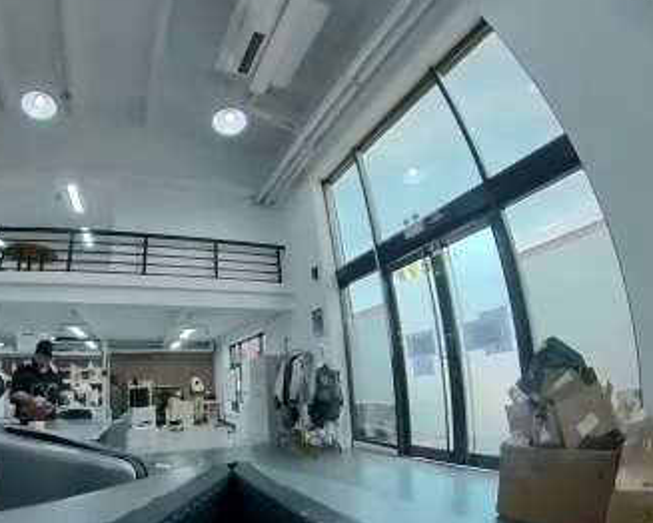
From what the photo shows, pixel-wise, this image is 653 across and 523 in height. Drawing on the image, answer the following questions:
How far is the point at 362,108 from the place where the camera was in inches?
170.98

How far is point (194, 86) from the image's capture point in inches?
187.83

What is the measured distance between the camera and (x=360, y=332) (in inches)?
175.72

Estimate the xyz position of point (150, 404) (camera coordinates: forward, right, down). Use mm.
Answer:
(5514, -3875, 3226)

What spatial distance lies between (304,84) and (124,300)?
4.701 metres

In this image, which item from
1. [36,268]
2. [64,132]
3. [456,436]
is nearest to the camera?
[456,436]

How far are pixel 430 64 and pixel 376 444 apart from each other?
4.977m

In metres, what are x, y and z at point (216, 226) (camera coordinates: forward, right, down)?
(5.529, -2.042, -0.716)

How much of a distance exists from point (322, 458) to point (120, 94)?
269.40 inches

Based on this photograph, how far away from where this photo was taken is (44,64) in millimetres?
3279

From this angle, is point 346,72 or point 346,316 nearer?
point 346,72

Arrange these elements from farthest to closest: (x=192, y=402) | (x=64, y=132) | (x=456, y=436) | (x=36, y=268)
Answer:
(x=192, y=402) → (x=64, y=132) → (x=36, y=268) → (x=456, y=436)

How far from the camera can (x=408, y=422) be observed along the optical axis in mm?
3478

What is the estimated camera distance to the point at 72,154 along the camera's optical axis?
439.7cm

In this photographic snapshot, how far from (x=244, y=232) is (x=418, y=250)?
10.997 feet

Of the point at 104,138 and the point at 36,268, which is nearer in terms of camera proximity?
the point at 36,268

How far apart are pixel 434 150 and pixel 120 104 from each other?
17.340 ft

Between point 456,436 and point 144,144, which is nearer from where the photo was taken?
point 456,436

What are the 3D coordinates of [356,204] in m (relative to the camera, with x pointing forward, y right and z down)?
(4.957, 0.480, -0.893)

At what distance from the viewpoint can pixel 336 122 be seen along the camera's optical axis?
15.591ft

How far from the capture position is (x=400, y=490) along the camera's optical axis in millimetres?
2392

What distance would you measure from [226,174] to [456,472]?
19.927 feet

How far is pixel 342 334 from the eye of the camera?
463.6 centimetres
